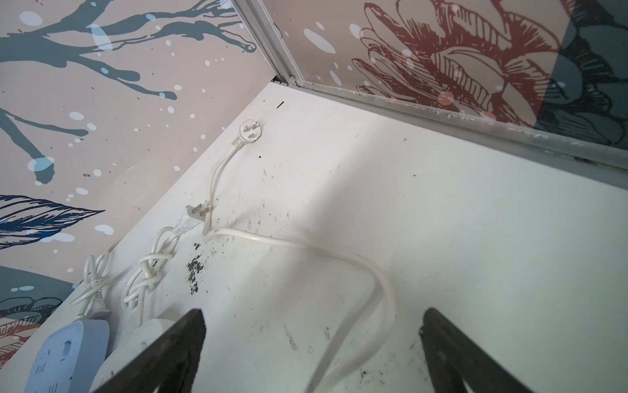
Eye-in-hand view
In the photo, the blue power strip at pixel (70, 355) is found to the left of the gripper.
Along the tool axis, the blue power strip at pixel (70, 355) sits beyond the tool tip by 0.083 meters.
